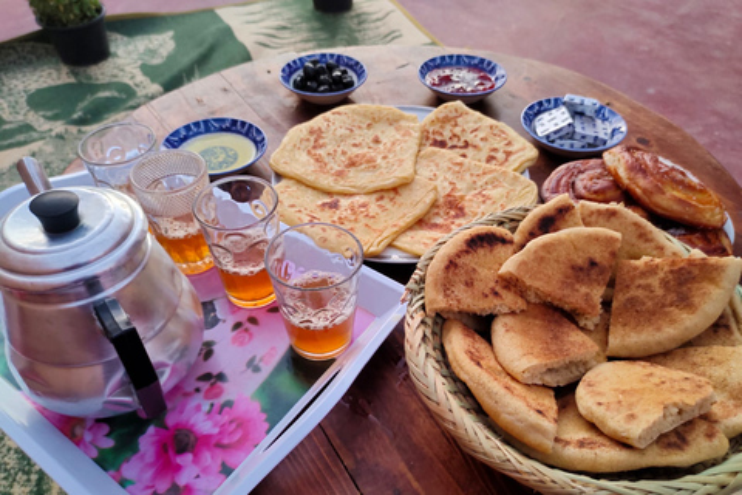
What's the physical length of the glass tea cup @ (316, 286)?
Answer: 9.4 centimetres
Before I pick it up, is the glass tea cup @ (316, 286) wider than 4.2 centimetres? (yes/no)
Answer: yes
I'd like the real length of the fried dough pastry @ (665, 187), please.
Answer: 11.3 centimetres
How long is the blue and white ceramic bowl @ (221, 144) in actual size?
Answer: 9.6 centimetres
